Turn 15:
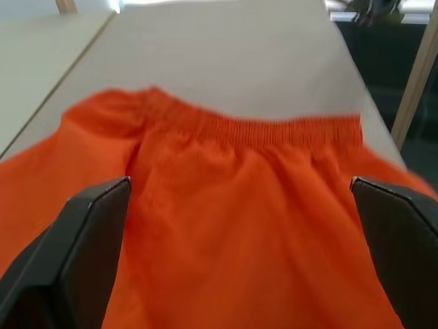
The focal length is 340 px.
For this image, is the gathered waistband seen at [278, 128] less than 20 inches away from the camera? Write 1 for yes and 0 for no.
1
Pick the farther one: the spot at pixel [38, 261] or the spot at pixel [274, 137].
the spot at pixel [274, 137]
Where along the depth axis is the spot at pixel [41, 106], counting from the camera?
about 15.7 inches
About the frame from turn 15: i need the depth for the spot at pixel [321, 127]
about 10.6 inches
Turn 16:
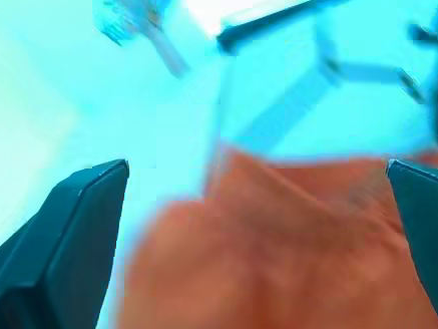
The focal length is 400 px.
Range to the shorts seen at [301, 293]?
about 11.3 inches
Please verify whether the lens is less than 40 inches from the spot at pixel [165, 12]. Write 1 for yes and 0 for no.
1
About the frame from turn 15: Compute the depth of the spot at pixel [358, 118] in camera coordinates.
about 10.5 inches
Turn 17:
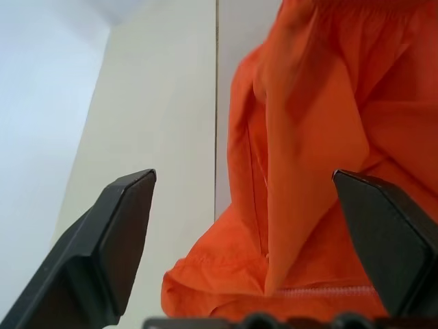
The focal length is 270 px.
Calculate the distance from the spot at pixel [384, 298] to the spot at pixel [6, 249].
about 21.5 inches
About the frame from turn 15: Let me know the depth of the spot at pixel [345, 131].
about 10.4 inches
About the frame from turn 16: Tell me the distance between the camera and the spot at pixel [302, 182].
about 13.8 inches
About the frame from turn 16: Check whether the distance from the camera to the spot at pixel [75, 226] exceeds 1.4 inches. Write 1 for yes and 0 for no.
1
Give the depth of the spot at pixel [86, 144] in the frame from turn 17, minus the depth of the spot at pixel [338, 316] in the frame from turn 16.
12.8 inches
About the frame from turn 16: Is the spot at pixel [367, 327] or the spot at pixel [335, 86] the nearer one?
the spot at pixel [367, 327]
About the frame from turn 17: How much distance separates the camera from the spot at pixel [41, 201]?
about 19.7 inches
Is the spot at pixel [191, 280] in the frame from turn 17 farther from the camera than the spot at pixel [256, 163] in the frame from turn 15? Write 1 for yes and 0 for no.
0
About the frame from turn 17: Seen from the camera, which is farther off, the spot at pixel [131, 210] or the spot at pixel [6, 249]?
the spot at pixel [6, 249]
